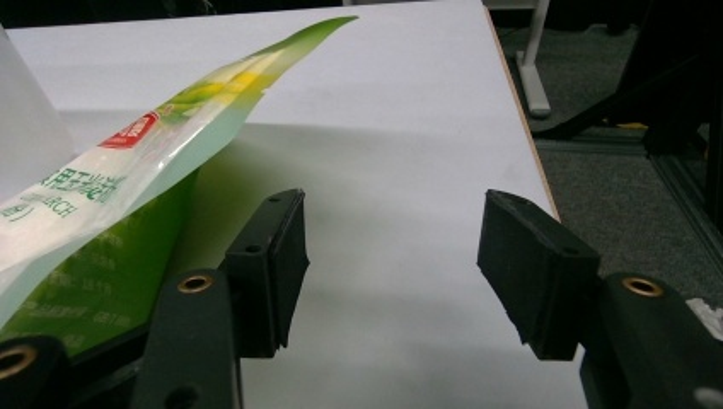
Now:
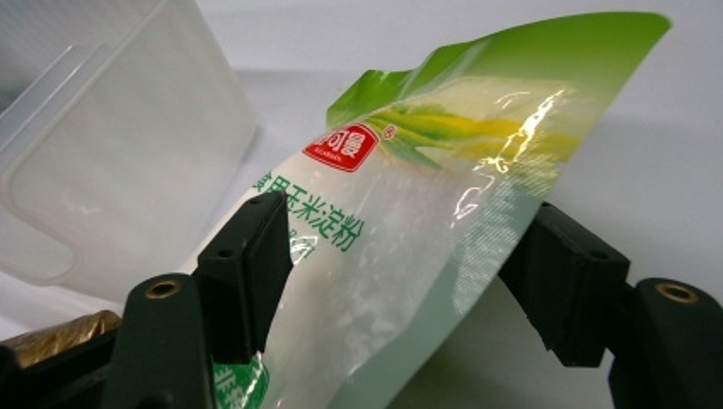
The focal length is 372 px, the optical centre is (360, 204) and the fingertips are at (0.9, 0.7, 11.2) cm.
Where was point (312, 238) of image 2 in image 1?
[78, 202]
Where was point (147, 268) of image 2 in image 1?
out of view
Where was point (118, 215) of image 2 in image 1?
out of view
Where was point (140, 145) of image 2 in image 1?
out of view
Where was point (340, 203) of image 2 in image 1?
[115, 172]
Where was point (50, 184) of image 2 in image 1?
out of view
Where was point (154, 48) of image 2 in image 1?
out of view
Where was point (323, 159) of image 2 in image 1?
[112, 145]
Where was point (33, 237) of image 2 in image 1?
out of view
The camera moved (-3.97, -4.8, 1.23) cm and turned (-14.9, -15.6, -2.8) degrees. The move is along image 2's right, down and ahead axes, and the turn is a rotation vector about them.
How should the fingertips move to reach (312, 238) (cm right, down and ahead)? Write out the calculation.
Match in image 1: (78, 202)
Lens distortion: small
Without the rotation = (78, 202) rotated by (14.9, 15.6, 2.8) degrees = (209, 100)
Parallax in y = 100 − 238 = -138 px
Pixels from centre = 100 − 204 = -104 px
Depth = (focal length × move down − pixels from centre × move ahead) / parallax = (372 × (-4.8) − (-104) × 1.23) / (-138) = (-1785.6 − (-127.92)) / (-138) = -1657.68 / (-138) = 12.0 cm
Right of the camera = (x − centre x) × depth / focal length = (312 − 360) × 12.0 / 372 = -1.5 cm
Down from the camera = (y − centre y) × depth / focal length = (238 − 204) × 12.0 / 372 = 1.1 cm
From the fingertips = (right, down, depth) − fingertips = (-1.5, 1.1, 12.0) − (0.9, 0.7, 11.2) = (-2.4, 0.4, 0.8) cm
Is that point where the fingertips would close? maybe
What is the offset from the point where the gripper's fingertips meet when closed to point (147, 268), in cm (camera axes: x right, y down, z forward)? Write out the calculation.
Match in image 1: out of view, so can't triangulate
Depth by eye ≈ 16.6 cm
Right of the camera = (x − centre x) × depth / focal length = (147 − 360) × 16.6 / 372 = -9.5 cm
Down from the camera = (y − centre y) × depth / focal length = (268 − 204) × 16.6 / 372 = 2.9 cm
From the fingertips = (right, down, depth) − fingertips = (-9.5, 2.9, 16.6) − (0.9, 0.7, 11.2) = (-10.4, 2.2, 5.4) cm
Is that point where the fingertips would close? no
